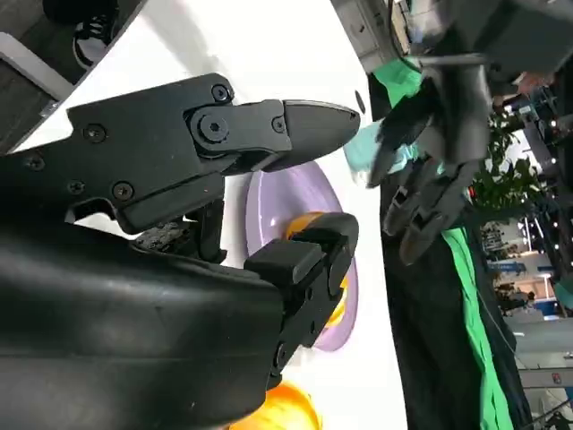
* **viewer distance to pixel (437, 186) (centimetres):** 21
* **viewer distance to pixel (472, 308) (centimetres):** 90
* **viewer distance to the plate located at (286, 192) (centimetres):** 35
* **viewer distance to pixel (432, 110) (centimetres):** 20
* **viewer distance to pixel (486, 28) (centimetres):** 16
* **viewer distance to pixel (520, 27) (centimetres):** 16
